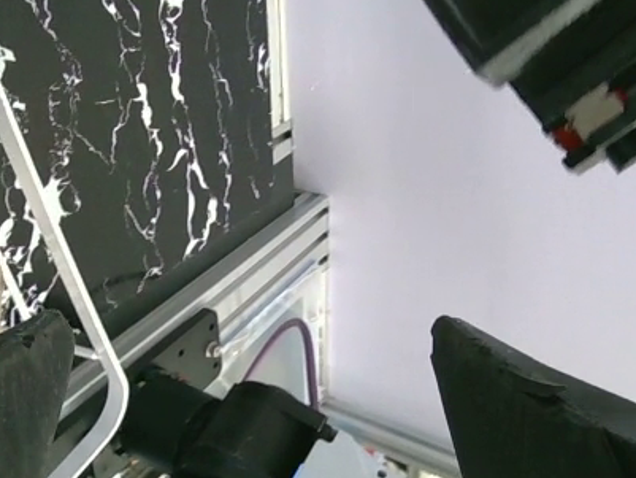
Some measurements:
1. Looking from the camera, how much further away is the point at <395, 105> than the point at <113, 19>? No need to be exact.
The point at <395, 105> is farther by 23 cm.
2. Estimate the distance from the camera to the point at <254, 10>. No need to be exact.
Somewhere near 48 cm.
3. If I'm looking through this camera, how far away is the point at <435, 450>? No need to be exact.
The point at <435, 450> sits about 72 cm away.
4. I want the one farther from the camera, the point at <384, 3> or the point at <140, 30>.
the point at <384, 3>
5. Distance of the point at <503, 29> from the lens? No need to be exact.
About 11 cm from the camera.
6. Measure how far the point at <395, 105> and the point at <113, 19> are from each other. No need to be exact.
Just about 30 cm.
